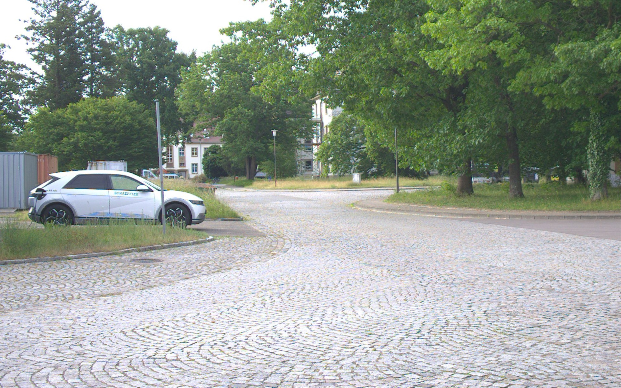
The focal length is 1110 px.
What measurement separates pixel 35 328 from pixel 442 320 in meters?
4.18

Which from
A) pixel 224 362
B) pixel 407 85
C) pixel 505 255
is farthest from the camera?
pixel 407 85

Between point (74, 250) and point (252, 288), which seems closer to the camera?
point (252, 288)

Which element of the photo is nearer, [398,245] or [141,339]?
[141,339]

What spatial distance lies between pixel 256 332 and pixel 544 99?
3460cm

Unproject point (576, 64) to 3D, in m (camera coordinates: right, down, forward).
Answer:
(7.56, -3.52, 31.21)

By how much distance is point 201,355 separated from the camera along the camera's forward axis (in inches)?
358

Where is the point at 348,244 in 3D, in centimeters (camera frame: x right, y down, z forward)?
(86, 117, 2373)

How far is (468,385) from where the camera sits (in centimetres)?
800

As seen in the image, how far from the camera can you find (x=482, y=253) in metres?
20.3

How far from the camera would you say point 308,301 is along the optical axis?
12797mm

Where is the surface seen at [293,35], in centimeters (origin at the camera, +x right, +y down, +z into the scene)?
(-66, -675, 4856)

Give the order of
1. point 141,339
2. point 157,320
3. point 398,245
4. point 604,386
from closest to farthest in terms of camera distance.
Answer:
1. point 604,386
2. point 141,339
3. point 157,320
4. point 398,245

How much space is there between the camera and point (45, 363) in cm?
894

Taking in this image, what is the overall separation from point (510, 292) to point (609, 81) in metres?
19.3

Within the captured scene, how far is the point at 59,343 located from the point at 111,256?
36.5 feet

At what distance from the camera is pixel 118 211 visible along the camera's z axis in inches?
1126

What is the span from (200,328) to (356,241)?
14.1 m

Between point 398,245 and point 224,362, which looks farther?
point 398,245

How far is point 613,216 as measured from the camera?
31.8m

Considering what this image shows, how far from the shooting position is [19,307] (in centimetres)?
1420

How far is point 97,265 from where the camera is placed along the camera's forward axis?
1975cm

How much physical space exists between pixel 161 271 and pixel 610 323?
9787mm
